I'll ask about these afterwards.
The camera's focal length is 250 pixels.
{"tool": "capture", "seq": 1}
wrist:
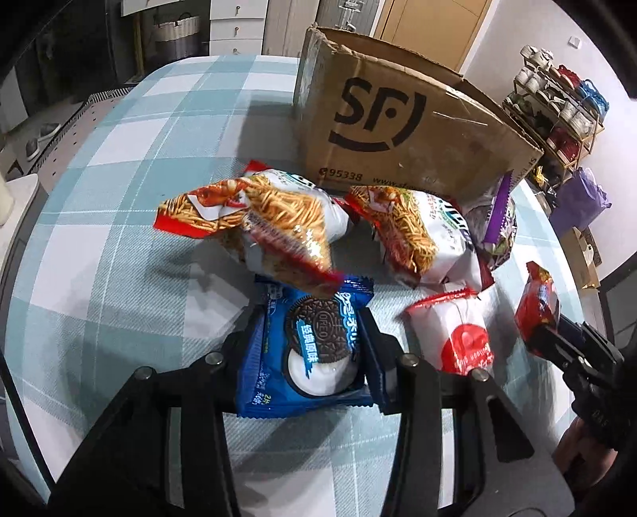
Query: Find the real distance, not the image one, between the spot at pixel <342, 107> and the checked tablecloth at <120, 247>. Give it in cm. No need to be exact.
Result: Approximately 17 cm
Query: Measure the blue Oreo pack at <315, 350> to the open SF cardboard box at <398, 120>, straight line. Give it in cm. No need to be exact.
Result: Approximately 13 cm
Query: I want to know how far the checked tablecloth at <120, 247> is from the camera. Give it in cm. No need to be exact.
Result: Approximately 13 cm
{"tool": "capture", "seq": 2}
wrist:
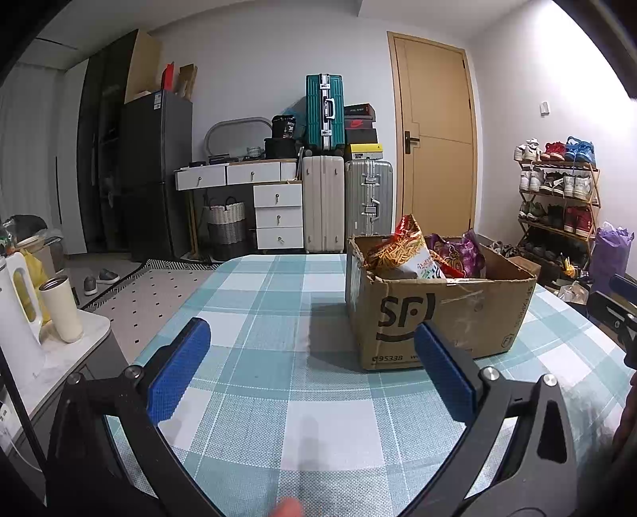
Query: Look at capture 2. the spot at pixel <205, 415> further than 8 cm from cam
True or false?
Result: True
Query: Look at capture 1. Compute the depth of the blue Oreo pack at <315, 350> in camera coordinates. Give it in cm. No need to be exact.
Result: Approximately 10 cm
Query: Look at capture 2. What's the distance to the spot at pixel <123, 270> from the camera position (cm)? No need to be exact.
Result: Approximately 159 cm
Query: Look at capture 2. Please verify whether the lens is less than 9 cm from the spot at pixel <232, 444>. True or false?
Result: False
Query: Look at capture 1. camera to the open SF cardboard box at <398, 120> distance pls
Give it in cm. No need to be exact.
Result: Approximately 12 cm
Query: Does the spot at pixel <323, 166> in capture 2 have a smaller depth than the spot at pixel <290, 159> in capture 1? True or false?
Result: False
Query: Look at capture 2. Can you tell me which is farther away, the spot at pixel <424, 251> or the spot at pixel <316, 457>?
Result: The spot at pixel <424, 251>
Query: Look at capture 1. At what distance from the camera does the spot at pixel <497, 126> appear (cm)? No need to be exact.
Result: Approximately 11 cm
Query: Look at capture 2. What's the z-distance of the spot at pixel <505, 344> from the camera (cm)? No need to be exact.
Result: Approximately 20 cm
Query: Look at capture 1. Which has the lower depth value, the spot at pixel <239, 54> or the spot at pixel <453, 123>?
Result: The spot at pixel <453, 123>
